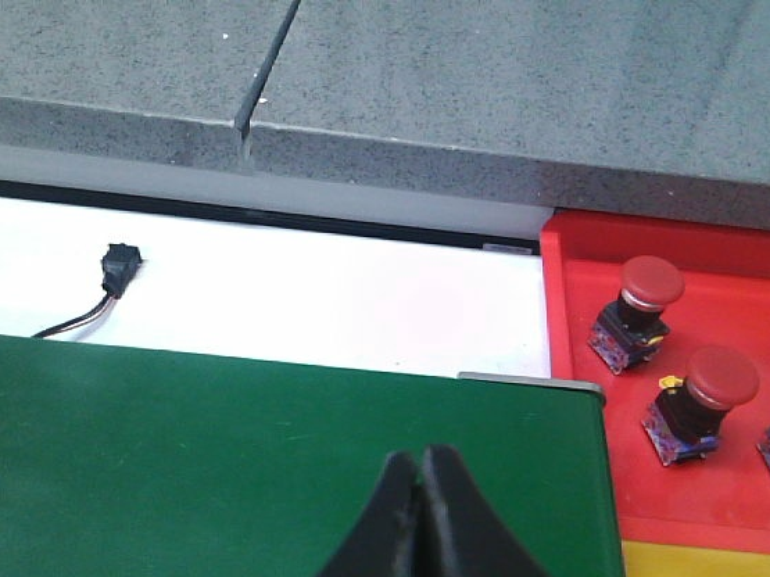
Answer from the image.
the red button at (x=722, y=377) distance from the small black connector at (x=121, y=262) = 0.39 m
the small black connector at (x=121, y=262) estimated length = 0.04 m
depth order the red button at (x=722, y=377) vs the small black connector at (x=121, y=262) - farther = The small black connector
